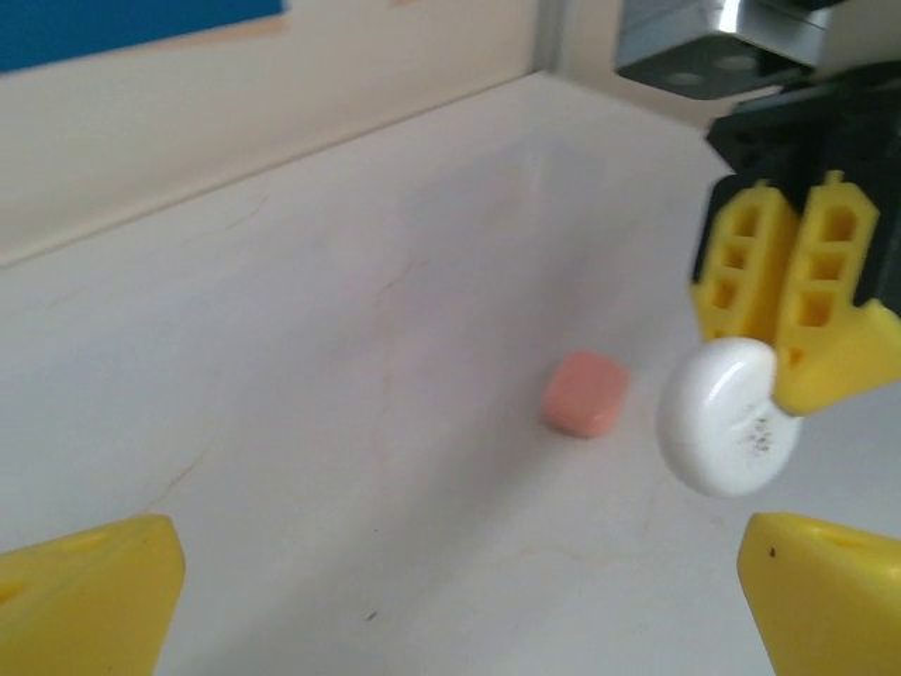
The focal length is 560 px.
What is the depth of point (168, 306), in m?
0.421
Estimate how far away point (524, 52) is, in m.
0.791
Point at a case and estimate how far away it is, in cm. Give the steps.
Location: (725, 416)
Edge pixels: (697, 351), (755, 492)
Span in pixels = √((755 − 697)² + (492 − 351)²) = 152 px
Real span ≈ 4.6 cm
Depth = focal length × real span / span in pixels = 560 × 4.6 / 152 = 16.9 cm
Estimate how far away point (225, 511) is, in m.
0.302
